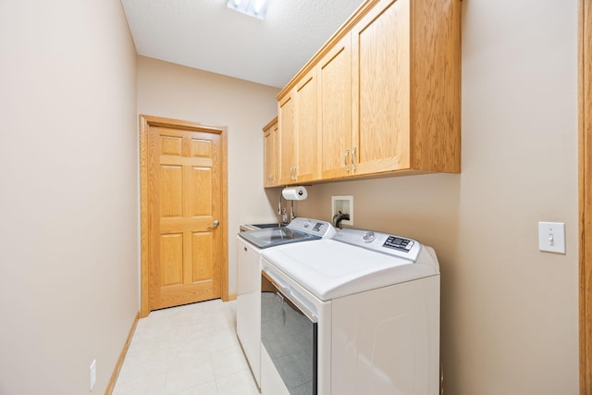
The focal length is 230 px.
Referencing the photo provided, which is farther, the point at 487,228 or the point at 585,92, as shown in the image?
the point at 487,228

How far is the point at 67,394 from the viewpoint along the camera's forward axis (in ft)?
3.02

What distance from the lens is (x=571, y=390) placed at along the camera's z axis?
823mm

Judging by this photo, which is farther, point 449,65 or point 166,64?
point 166,64

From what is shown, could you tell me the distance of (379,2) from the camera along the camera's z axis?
1108mm

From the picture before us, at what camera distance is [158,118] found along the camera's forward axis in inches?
99.1

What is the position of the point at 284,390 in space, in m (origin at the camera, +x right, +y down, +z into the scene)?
(-0.06, 0.95, 1.12)

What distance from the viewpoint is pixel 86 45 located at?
1.16 m

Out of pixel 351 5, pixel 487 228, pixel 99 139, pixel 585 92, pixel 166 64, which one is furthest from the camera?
pixel 166 64

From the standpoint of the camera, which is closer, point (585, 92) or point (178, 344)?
point (585, 92)

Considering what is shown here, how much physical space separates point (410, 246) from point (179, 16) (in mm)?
2447

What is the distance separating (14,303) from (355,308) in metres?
1.06

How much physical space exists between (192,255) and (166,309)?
0.64m

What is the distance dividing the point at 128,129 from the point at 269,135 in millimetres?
1453

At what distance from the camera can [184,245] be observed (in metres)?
2.71

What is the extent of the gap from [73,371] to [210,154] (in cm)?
226

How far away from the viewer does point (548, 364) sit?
874 millimetres

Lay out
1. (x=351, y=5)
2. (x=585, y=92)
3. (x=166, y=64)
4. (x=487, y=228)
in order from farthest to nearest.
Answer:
1. (x=166, y=64)
2. (x=351, y=5)
3. (x=487, y=228)
4. (x=585, y=92)

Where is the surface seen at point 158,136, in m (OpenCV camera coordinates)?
(-1.56, -0.69, 2.59)

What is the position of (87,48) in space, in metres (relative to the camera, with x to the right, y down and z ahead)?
(-1.08, -0.77, 1.17)

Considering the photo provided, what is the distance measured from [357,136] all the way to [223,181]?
202 cm

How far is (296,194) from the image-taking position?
6.78ft

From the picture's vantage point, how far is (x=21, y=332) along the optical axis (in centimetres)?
68
